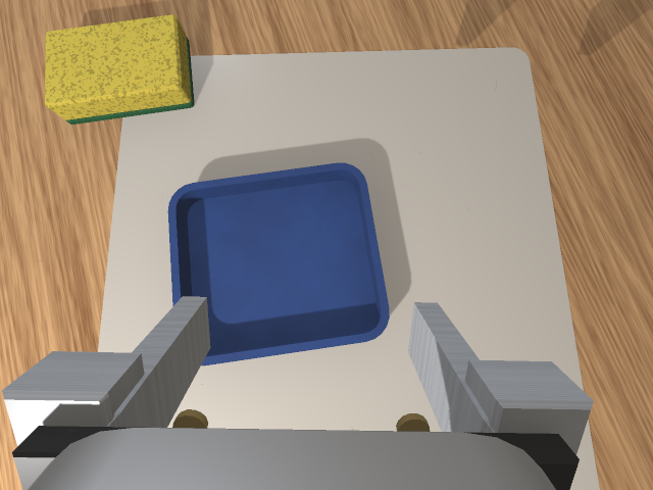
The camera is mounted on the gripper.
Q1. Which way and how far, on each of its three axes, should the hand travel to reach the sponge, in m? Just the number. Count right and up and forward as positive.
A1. (-0.16, +0.11, +0.20)

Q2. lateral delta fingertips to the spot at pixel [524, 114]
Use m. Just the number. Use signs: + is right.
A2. +0.18

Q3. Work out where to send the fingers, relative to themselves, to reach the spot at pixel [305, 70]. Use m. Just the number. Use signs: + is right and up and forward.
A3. (-0.01, +0.12, +0.23)

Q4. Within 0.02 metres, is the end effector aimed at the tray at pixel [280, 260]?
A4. nope

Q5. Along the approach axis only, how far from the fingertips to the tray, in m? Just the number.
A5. 0.15

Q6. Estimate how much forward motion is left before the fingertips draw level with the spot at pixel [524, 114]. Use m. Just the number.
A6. 0.21

